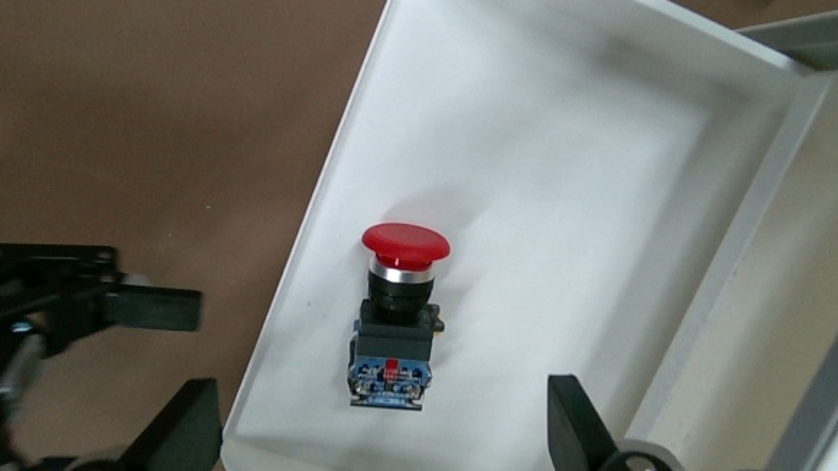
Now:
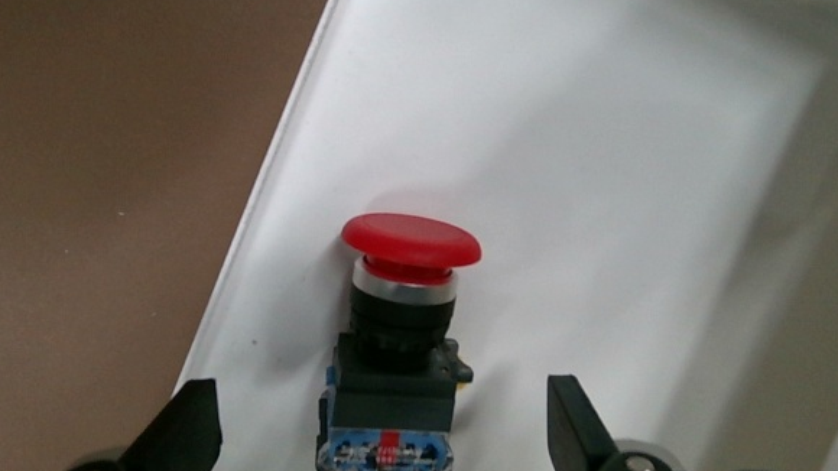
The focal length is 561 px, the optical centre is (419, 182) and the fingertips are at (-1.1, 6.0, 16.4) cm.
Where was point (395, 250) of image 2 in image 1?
[394, 251]
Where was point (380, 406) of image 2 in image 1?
[386, 345]
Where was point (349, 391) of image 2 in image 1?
[367, 335]
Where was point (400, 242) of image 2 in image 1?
[398, 245]
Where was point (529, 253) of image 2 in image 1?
[487, 246]
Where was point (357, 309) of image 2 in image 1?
[372, 285]
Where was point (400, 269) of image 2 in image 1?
[398, 262]
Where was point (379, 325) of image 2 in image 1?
[385, 295]
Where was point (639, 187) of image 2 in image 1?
[569, 201]
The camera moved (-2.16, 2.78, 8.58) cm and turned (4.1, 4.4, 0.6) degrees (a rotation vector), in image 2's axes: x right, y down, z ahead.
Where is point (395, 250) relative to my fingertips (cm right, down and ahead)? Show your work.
Same point in image 1: (394, 251)
Lens distortion: small
With the camera's turn undone = (394, 251) rotated by (-4.1, -4.4, -0.6) degrees = (351, 293)
Disparity in x = 351 - 395 = -44 px
Pixels from centre = 351 - 419 = -68 px
Depth = (focal length * move right - pixels from centre * move ahead) / disparity = (561 * (-2.16) - (-68) * 8.58) / (-44) = (-1211.76 - (-583.44)) / (-44) = -628.32 / (-44) = 14.3 cm
Right of the camera = (x - centre x) * depth / focal length = (395 - 419) * 14.3 / 561 = -0.6 cm
Down from the camera = (y - centre y) * depth / focal length = (250 - 182) * 14.3 / 561 = 1.7 cm
From the fingertips = (right, down, depth) - fingertips = (-0.6, 1.7, 14.3) - (-1.1, 6.0, 16.4) = (0.5, -4.3, -2.1) cm
Between the fingers? no
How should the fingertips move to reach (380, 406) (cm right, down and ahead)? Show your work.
Same point in image 1: (386, 345)
Lens distortion: small
With the camera's turn undone = (386, 345) rotated by (-4.1, -4.4, -0.6) degrees = (343, 392)
Disparity in x = 343 - 380 = -37 px
Pixels from centre = 343 - 419 = -76 px
Depth = (focal length * move right - pixels from centre * move ahead) / disparity = (561 * (-2.16) - (-76) * 8.58) / (-37) = (-1211.76 - (-652.08)) / (-37) = -559.68 / (-37) = 15.1 cm
Right of the camera = (x - centre x) * depth / focal length = (380 - 419) * 15.1 / 561 = -1.0 cm
Down from the camera = (y - centre y) * depth / focal length = (406 - 182) * 15.1 / 561 = 6.0 cm
From the fingertips = (right, down, depth) - fingertips = (-1.0, 6.0, 15.1) - (-1.1, 6.0, 16.4) = (0.1, 0.0, -1.3) cm
Between the fingers? yes
